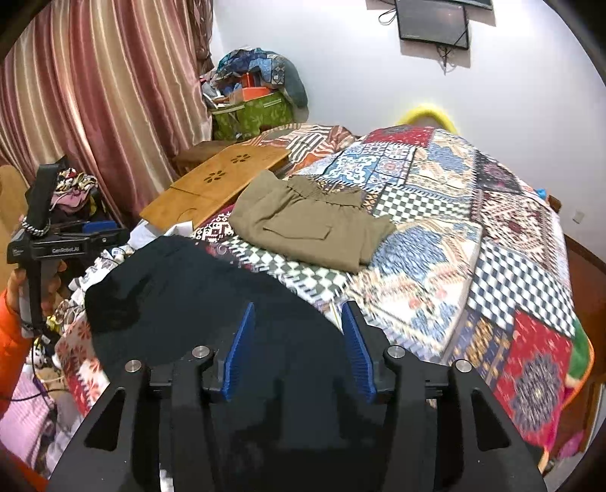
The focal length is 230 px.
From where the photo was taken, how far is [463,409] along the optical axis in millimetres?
43

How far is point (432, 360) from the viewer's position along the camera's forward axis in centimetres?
21.9

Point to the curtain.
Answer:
(95,95)

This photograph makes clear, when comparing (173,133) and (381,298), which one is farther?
(173,133)

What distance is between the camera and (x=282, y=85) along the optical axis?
1.35m

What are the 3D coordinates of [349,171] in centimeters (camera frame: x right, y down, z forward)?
(13.8, -20.5, 56.7)

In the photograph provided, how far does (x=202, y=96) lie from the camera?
4.645 feet

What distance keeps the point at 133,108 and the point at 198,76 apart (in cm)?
61.9

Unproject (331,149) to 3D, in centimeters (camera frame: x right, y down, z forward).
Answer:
(15.1, -42.8, 90.9)

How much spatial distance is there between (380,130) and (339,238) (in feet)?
1.89

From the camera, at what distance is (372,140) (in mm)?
640

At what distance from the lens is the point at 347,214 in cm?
41.6

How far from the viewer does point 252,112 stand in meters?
1.33

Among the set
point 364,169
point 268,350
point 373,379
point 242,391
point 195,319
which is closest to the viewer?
point 373,379

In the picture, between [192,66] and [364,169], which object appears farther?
[192,66]

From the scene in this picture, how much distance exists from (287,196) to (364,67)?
4.245 ft

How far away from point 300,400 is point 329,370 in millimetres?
40

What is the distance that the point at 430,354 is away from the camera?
22.4 cm
